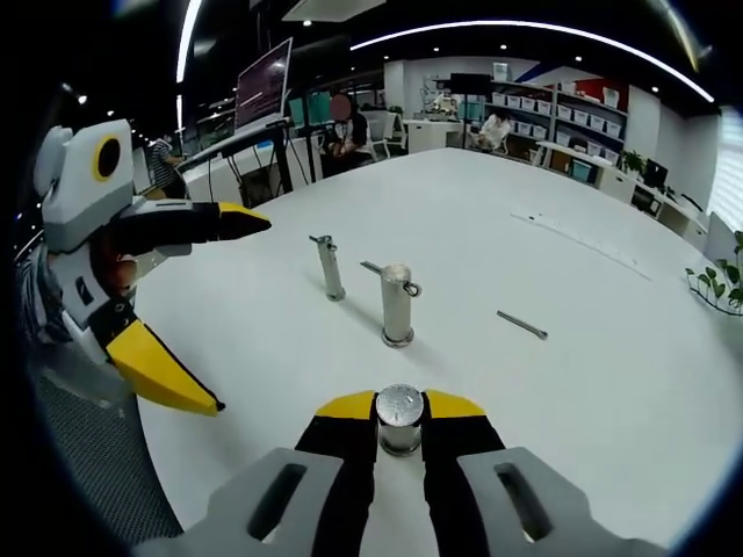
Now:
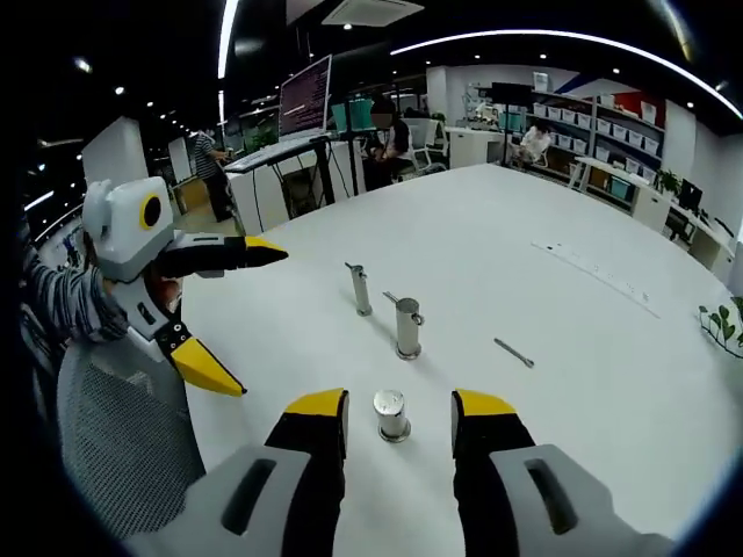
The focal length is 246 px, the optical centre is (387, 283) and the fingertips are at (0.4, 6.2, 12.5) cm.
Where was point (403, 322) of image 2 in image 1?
[391, 298]
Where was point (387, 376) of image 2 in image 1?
[375, 370]
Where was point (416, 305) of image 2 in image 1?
[406, 272]
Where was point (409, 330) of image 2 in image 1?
[399, 309]
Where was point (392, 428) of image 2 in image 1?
[402, 439]
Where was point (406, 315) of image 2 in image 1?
[397, 285]
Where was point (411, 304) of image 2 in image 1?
[400, 271]
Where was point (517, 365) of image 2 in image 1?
[528, 338]
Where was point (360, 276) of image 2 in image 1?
[329, 249]
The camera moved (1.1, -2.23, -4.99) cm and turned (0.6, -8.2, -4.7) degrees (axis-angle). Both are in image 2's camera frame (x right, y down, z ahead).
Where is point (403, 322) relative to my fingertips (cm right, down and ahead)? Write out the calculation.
In image 1: (391, 298)
Lens distortion: small
With the camera's turn undone = (391, 298) rotated by (-0.6, 8.2, 4.7) degrees = (425, 303)
Parallax in x = 425 - 403 = 22 px
Pixels from centre = 425 - 387 = 38 px
Depth = (focal length × move right - pixels from centre × move ahead) / parallax = (246 × 1.1 - 38 × (-4.99)) / 22 = (270.6 - (-189.62)) / 22 = 460.22 / 22 = 20.9 cm
Right of the camera = (x - centre x) × depth / focal length = (403 - 387) × 20.9 / 246 = 1.4 cm
Down from the camera = (y - centre y) × depth / focal length = (322 - 283) × 20.9 / 246 = 3.3 cm
Offset = (right, down, depth) - fingertips = (1.4, 3.3, 20.9) - (0.4, 6.2, 12.5) = (1.0, -2.9, 8.4) cm
Is that point where the fingertips would close? no
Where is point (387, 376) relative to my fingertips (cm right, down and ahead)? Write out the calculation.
In image 1: (375, 370)
Lens distortion: small
With the camera's turn undone = (375, 370) rotated by (-0.6, 8.2, 4.7) degrees = (403, 373)
Parallax in x = 403 - 387 = 16 px
Pixels from centre = 403 - 387 = 16 px
Depth = (focal length × move right - pixels from centre × move ahead) / parallax = (246 × 1.1 - 16 × (-4.99)) / 16 = (270.6 - (-79.84)) / 16 = 350.44 / 16 = 21.9 cm
Right of the camera ≈ 0.0 cm
Down from the camera ≈ 8.7 cm
Offset = (right, down, depth) - fingertips = (0.0, 8.7, 21.9) - (0.4, 6.2, 12.5) = (-0.4, 2.5, 9.4) cm
Is that point where the fingertips would close? no
